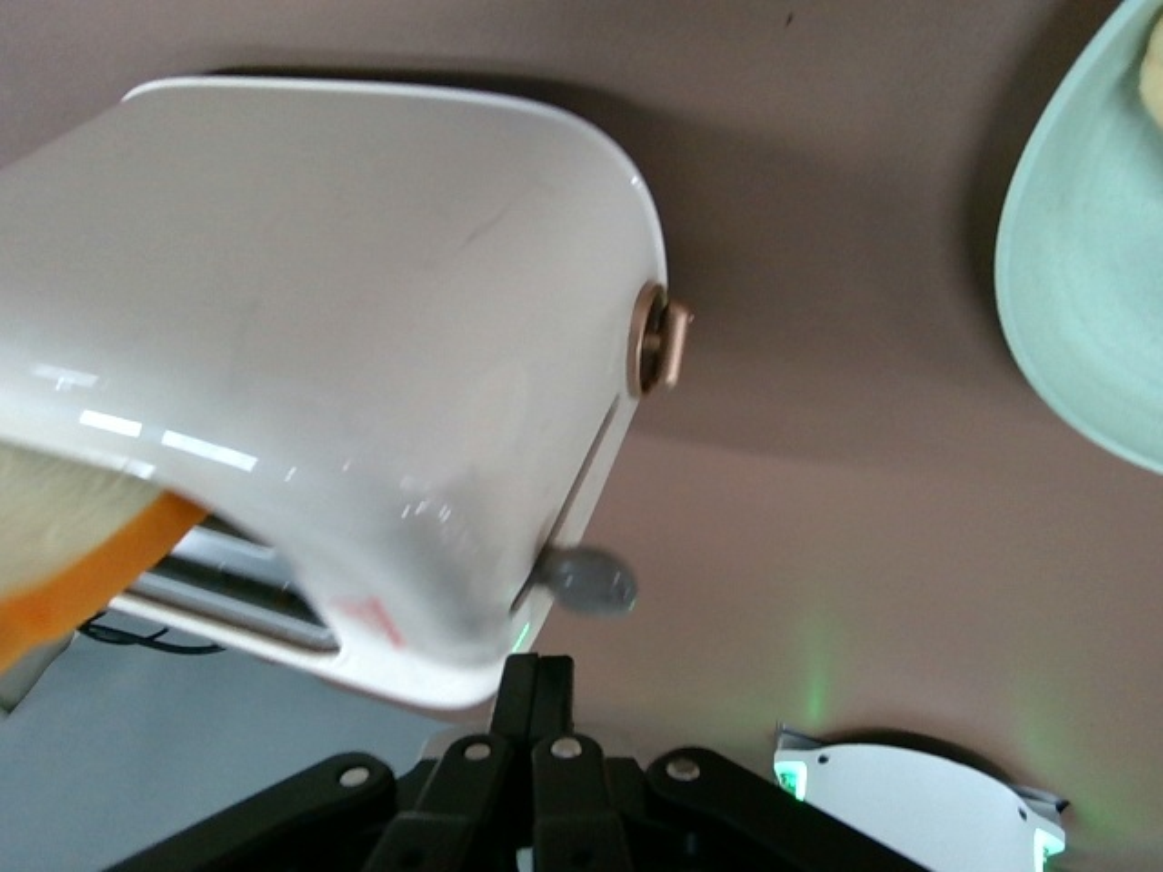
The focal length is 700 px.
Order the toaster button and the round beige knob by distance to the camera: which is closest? the toaster button
